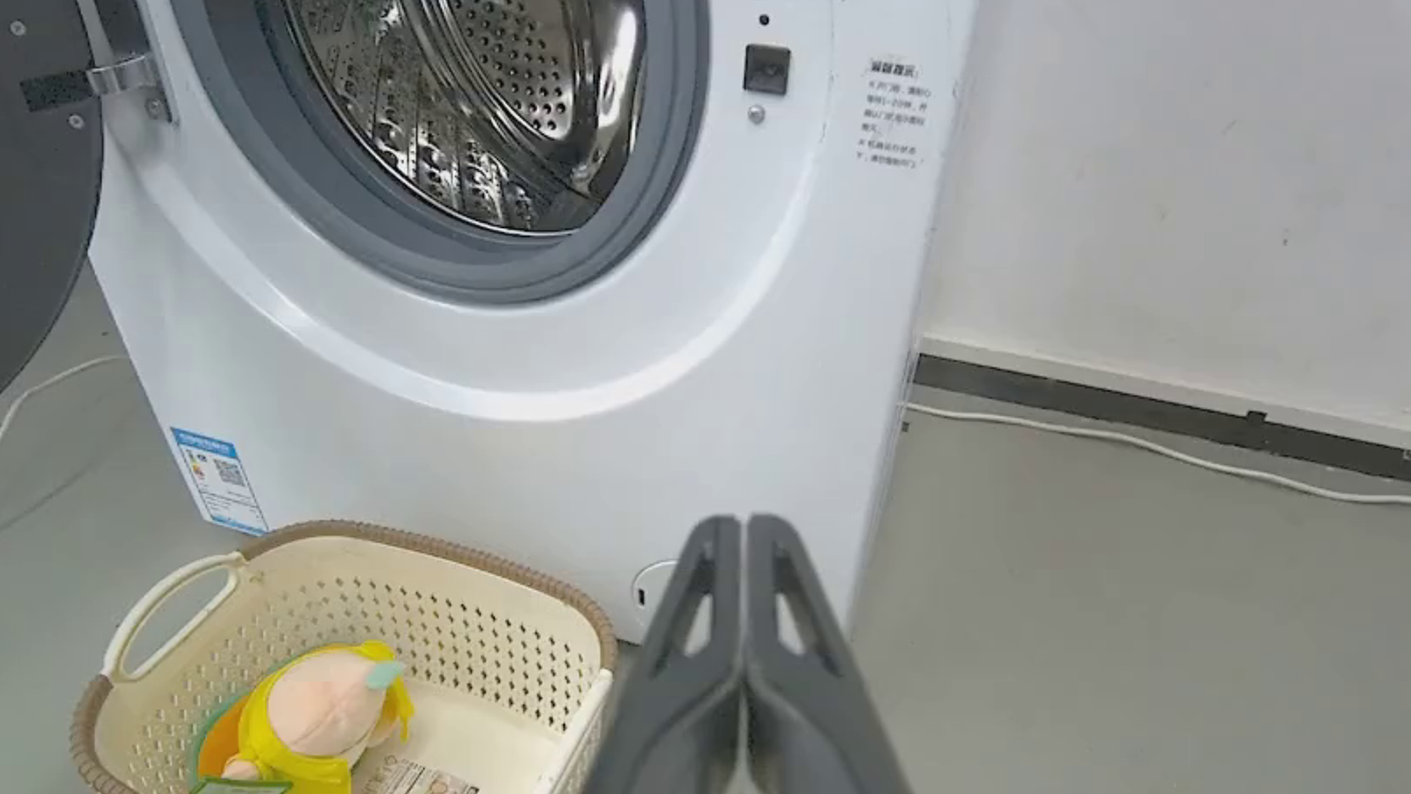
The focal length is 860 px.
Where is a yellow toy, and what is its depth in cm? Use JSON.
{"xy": [285, 742], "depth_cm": 52.3}
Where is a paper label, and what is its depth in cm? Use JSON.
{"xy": [207, 452], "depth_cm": 73.1}
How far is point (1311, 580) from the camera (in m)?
0.847
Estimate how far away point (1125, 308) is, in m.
0.951
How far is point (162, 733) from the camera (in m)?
0.557
